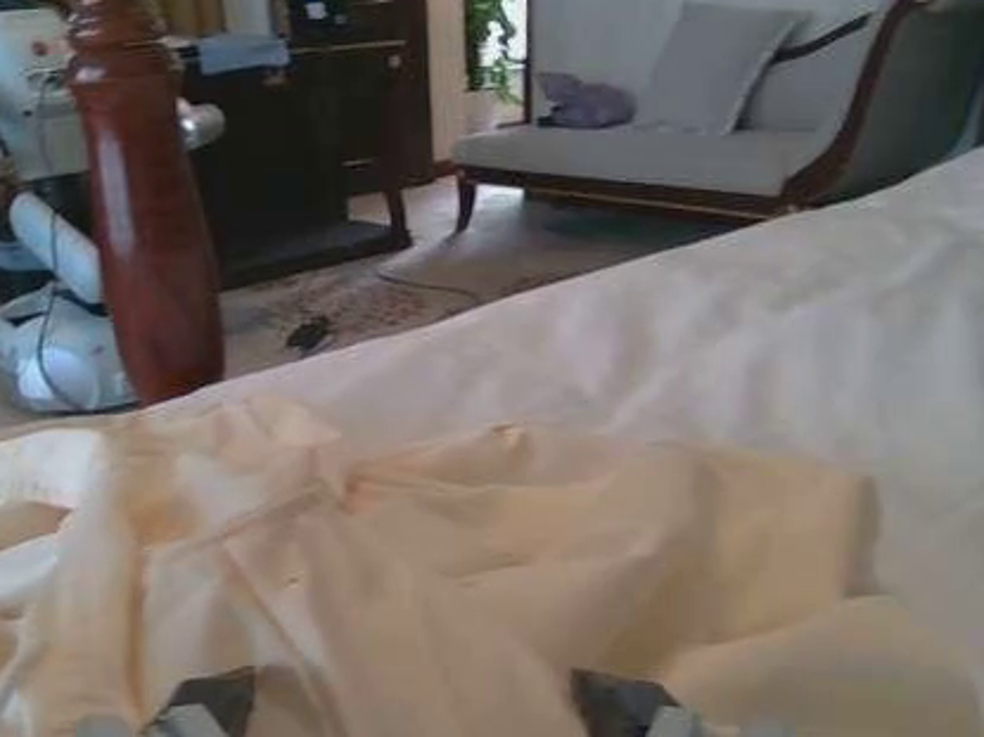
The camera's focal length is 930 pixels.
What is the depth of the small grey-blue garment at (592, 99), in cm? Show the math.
Actual size ≈ 33.9 cm
Edges: (548, 99), (631, 99)
Apparent size = 631 - 548 = 83 px
Distance = focal length × actual size / apparent size = 930 × 33.9 / 83 = 379.8 cm
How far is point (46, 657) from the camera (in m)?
0.254
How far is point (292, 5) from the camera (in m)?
3.284
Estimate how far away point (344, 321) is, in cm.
289.0
